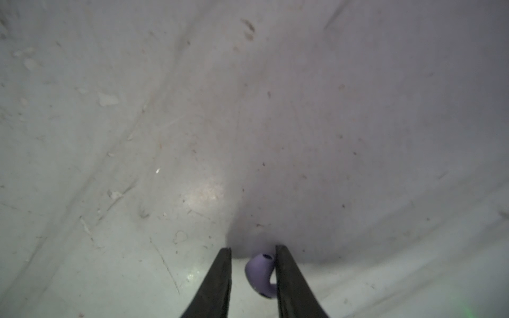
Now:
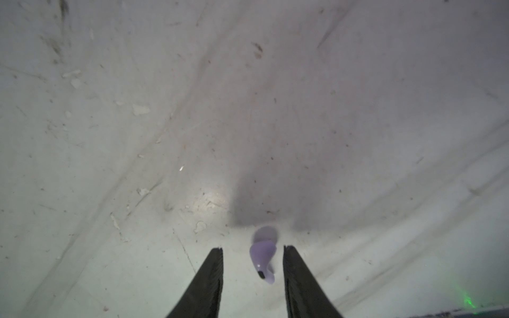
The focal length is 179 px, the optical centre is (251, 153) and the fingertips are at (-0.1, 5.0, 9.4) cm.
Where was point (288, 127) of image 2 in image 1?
[284, 127]
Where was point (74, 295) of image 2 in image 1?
[46, 299]
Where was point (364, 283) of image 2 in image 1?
[364, 307]
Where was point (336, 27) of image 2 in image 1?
[349, 4]
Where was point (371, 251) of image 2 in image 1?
[375, 274]
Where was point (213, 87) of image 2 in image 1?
[194, 75]
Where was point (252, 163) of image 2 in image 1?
[240, 169]
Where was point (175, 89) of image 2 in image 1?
[148, 76]
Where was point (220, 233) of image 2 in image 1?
[203, 245]
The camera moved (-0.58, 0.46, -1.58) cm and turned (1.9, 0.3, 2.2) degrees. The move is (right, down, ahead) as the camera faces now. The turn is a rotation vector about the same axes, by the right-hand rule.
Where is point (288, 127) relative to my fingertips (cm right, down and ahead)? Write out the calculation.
In image 1: (284, 127)
Lens distortion: small
With the camera's turn undone = (284, 127) rotated by (-1.9, -0.3, -2.2) degrees = (282, 132)
Parallax in x = 282 − 288 = -6 px, too small to triangulate
Estimated depth ≈ 9.1 cm
Right of the camera = (x − centre x) × depth ÷ focal length = (288 − 251) × 9.1 ÷ 179 = 1.9 cm
Down from the camera = (y − centre y) × depth ÷ focal length = (127 − 153) × 9.1 ÷ 179 = -1.3 cm
From the fingertips = (right, down, depth) − fingertips = (1.9, -1.3, 9.1) − (-0.1, 5.0, 9.4) = (2.0, -6.3, -0.3) cm
Is that point where the fingertips would close? no
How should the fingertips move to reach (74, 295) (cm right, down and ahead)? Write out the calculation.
In image 1: (46, 299)
Lens distortion: small
With the camera's turn undone = (46, 299) rotated by (-1.9, -0.3, -2.2) degrees = (44, 318)
Parallax in x = 44 − 74 = -30 px
Pixels from centre = 44 − 251 = -207 px
Depth = (focal length × move right − pixels from centre × move ahead) ÷ parallax = (179 × (-0.58) − (-207) × (-1.58)) ÷ (-30) = (-103.82 − 327.06) ÷ (-30) = -430.88 ÷ (-30) = 14.4 cm
Right of the camera ≈ -14.3 cm
Down from the camera ≈ 10.7 cm
From the fingertips = (right, down, depth) − fingertips = (-14.3, 10.7, 14.4) − (-0.1, 5.0, 9.4) = (-14.2, 5.7, 5.0) cm
Is that point where the fingertips would close? no
